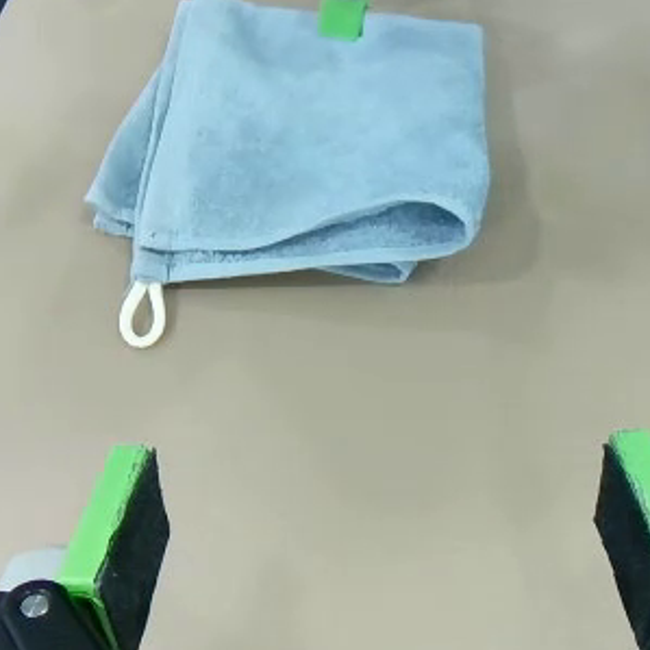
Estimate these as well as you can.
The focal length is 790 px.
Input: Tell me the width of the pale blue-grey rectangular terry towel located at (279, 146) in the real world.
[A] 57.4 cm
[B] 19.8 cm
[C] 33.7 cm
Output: [B] 19.8 cm
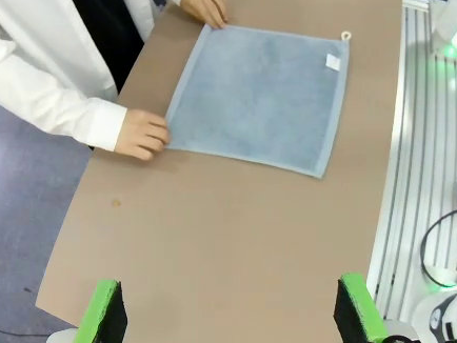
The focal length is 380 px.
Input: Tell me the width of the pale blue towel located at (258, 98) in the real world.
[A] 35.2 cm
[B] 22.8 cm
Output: [A] 35.2 cm
